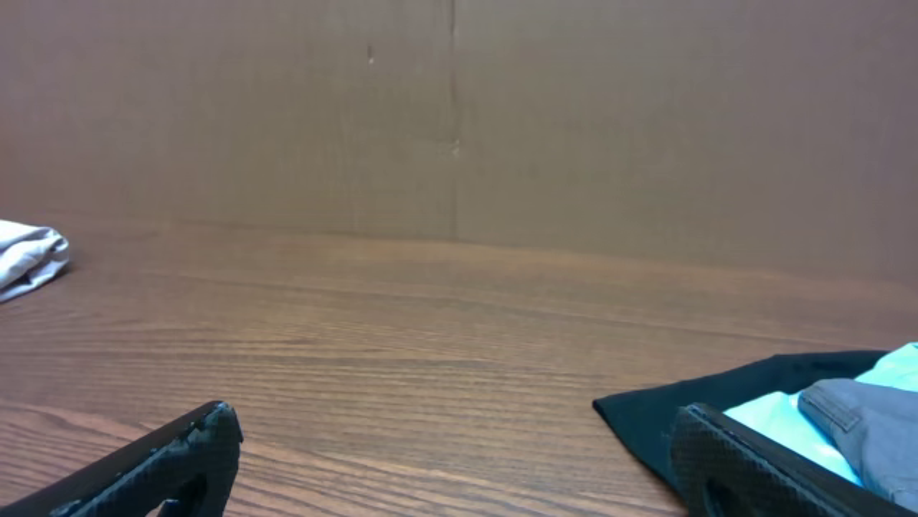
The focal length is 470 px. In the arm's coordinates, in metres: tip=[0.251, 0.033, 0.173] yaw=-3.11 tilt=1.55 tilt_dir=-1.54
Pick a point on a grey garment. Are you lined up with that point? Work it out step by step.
Grey garment: pixel (865, 414)
Where the gripper would land if lowered vertically: below the image
Offset right in the image: about 0.268 m
Offset up in the image: about 0.156 m
Image right, in the arm's axes = (cos(yaw), sin(yaw)) = (cos(-3.11), sin(-3.11)) = (-1.000, -0.032)
Image up, in the arm's axes = (-sin(yaw), cos(yaw)) = (0.032, -1.000)
Move = offset right * image right + offset up * image up = 0.268 * (-1.000, -0.032) + 0.156 * (0.032, -1.000) = (-0.263, -0.165) m
Target = tip + move = (0.251, 0.033) + (-0.263, -0.165) = (-0.012, -0.132) m
Length of the move = sqrt((-0.263)^2 + (-0.165)^2) = 0.310 m
Lined up (within 0.02 m)? 0.310 >= 0.02, so no
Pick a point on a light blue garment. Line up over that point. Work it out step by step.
Light blue garment: pixel (769, 414)
Where the gripper would land if lowered vertically: below the image
Offset right in the image: about 0.228 m
Offset up in the image: about 0.180 m
Image right, in the arm's axes = (cos(yaw), sin(yaw)) = (cos(-3.11), sin(-3.11)) = (-1.000, -0.032)
Image up, in the arm's axes = (-sin(yaw), cos(yaw)) = (0.032, -1.000)
Move = offset right * image right + offset up * image up = 0.228 * (-1.000, -0.032) + 0.180 * (0.032, -1.000) = (-0.222, -0.187) m
Target = tip + move = (0.251, 0.033) + (-0.222, -0.187) = (0.029, -0.154) m
Length of the move = sqrt((-0.222)^2 + (-0.187)^2) = 0.290 m
Already lined up (within 0.02 m)? 0.290 >= 0.02, so no
